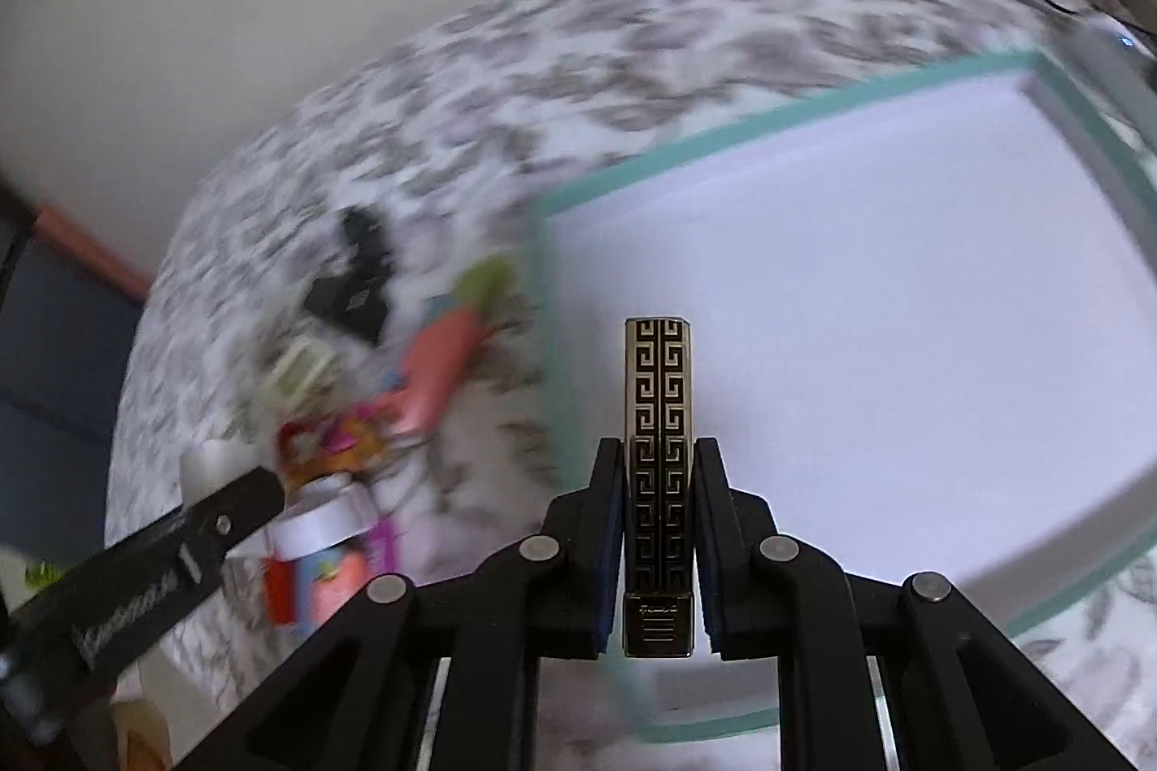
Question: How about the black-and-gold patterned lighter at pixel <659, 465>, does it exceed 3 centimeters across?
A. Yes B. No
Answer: B

